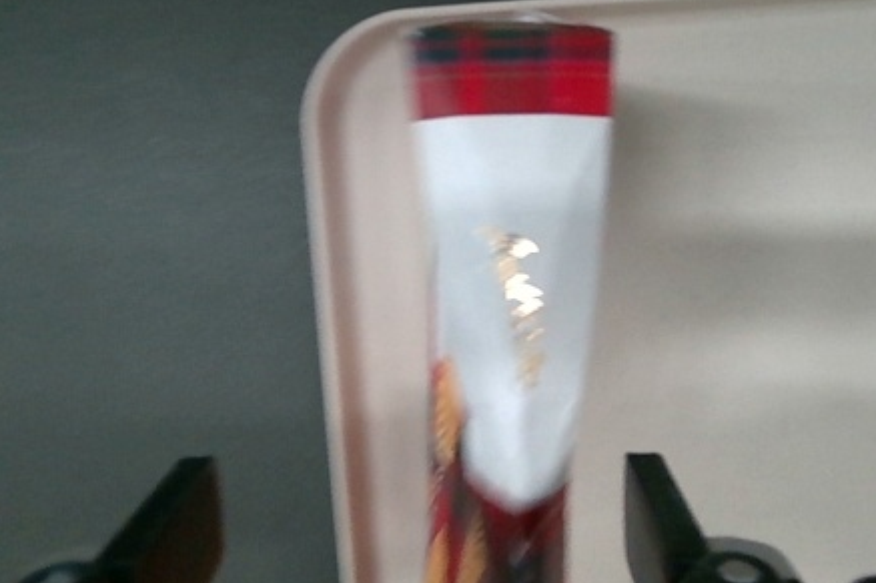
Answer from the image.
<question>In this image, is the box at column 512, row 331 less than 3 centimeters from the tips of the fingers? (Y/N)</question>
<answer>N</answer>
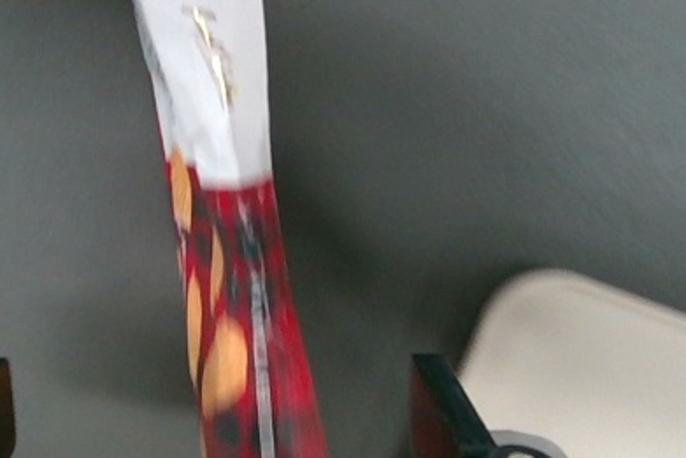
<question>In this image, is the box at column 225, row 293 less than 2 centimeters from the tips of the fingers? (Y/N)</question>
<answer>N</answer>
